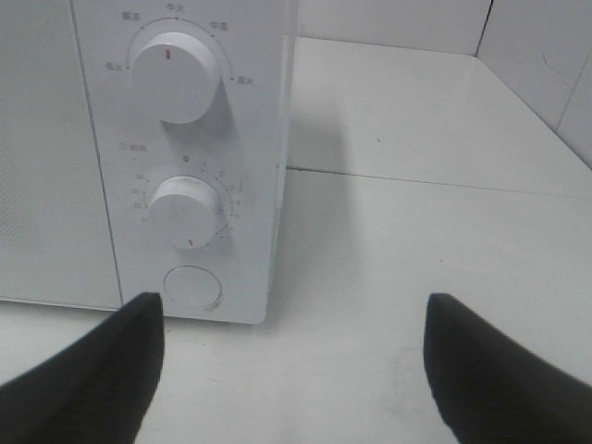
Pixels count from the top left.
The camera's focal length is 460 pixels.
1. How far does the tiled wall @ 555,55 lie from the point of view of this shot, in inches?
28.1 in
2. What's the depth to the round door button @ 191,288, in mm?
291 mm
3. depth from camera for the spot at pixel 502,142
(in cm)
65.8 cm
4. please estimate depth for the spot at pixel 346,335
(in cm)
33.1 cm
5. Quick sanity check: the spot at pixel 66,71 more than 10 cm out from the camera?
yes
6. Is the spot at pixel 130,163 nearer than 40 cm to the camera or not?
yes
